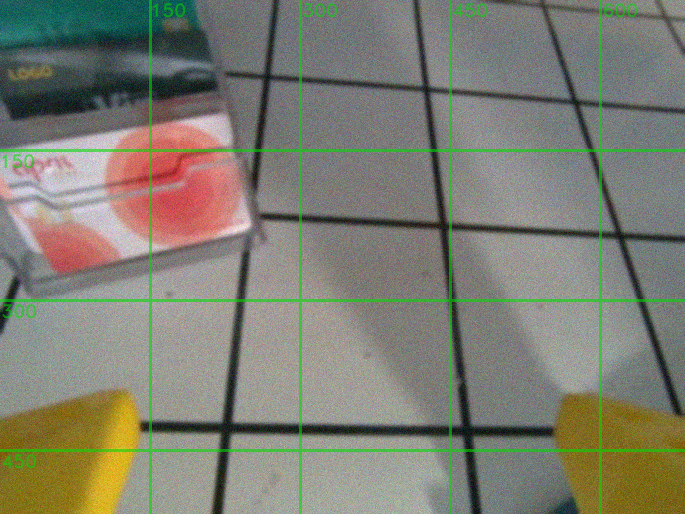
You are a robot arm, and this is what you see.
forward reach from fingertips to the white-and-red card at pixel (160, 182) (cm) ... 10
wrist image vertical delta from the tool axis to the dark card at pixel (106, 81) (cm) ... 6 up
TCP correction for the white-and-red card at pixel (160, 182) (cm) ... 8 to the left / 2 up
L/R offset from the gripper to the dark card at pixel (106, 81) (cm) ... 10 to the left
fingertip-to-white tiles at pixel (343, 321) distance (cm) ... 10
